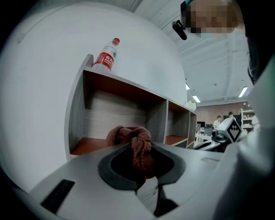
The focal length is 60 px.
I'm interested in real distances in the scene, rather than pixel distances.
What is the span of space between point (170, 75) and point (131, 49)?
1.384 ft

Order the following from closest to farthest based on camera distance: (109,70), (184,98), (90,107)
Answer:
(109,70)
(90,107)
(184,98)

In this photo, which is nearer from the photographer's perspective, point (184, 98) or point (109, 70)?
point (109, 70)

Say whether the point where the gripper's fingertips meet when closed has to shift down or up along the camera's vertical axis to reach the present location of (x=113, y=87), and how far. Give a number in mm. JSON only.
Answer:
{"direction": "up", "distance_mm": 129}

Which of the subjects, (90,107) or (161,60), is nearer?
(90,107)

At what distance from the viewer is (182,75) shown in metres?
0.740

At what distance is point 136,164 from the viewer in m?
0.076

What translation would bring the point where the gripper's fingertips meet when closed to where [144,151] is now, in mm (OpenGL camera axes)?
(1, -9, 24)

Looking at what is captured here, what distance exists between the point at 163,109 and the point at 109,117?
237 millimetres

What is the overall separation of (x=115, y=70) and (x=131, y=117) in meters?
0.247

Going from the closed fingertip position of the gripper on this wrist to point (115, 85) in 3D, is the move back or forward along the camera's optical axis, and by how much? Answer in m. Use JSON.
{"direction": "forward", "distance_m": 0.079}

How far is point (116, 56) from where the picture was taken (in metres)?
0.285

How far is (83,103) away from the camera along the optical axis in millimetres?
177

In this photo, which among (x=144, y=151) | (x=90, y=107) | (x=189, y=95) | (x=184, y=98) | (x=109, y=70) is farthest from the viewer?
(x=189, y=95)

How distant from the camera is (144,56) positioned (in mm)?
390

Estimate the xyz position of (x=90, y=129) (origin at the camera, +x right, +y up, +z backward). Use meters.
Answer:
(-0.196, -0.083, -0.220)

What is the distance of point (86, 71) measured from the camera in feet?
0.395

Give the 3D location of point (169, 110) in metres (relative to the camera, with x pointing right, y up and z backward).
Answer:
(0.253, -0.009, -0.493)

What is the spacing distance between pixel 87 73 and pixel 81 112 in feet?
0.427

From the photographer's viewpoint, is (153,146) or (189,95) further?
(189,95)

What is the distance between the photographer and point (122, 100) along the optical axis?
0.300 meters

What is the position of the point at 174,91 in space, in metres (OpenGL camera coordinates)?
(0.341, 0.164, -0.556)

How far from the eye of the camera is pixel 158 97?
24.9cm

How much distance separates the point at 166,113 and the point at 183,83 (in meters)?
0.774

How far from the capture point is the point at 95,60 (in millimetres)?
156

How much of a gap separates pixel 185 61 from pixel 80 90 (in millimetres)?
2011

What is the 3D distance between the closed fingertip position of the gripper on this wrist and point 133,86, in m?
0.146
